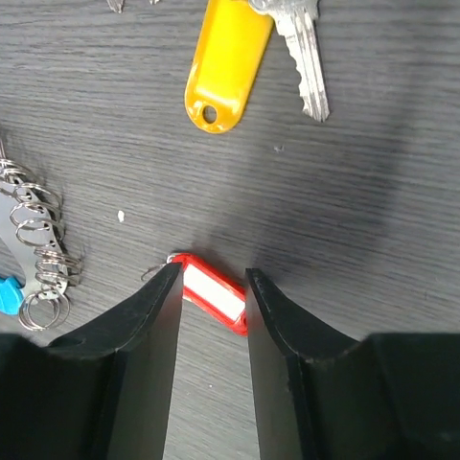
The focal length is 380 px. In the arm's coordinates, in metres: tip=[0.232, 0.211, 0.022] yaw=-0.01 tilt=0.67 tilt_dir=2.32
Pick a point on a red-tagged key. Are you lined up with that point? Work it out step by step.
Red-tagged key: pixel (214, 295)
Going straight down, the gripper lands at: (218, 268)
Error right in the picture: about -0.001 m
Error up in the picture: about -0.012 m
Picture right, in the arm's axes = (cos(yaw), sin(yaw)) = (cos(-0.01), sin(-0.01)) = (1.000, -0.010)
Picture up, in the arm's axes = (-sin(yaw), cos(yaw)) = (0.010, 1.000)
Move = error right * picture right + error up * picture up = -0.001 * (1.000, -0.010) + (-0.012) * (0.010, 1.000) = (-0.001, -0.012) m
Goal = tip + move = (0.232, 0.211) + (-0.001, -0.012) = (0.231, 0.199) m
Length of the move = sqrt((-0.001)^2 + (-0.012)^2) = 0.012 m
Lined up (within 0.02 m)? 0.012 < 0.02, so yes
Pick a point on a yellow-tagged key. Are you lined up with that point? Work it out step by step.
Yellow-tagged key: pixel (224, 62)
Going straight down, the gripper lands at: (218, 268)
Error right in the picture: about 0.003 m
Error up in the picture: about 0.077 m
Picture right, in the arm's axes = (cos(yaw), sin(yaw)) = (cos(-0.01), sin(-0.01)) = (1.000, -0.010)
Picture up, in the arm's axes = (-sin(yaw), cos(yaw)) = (0.010, 1.000)
Move = error right * picture right + error up * picture up = 0.003 * (1.000, -0.010) + 0.077 * (0.010, 1.000) = (0.004, 0.077) m
Goal = tip + move = (0.232, 0.211) + (0.004, 0.077) = (0.236, 0.288) m
Length of the move = sqrt(0.004^2 + 0.077^2) = 0.077 m
Lined up (within 0.02 m)? 0.077 >= 0.02, so no
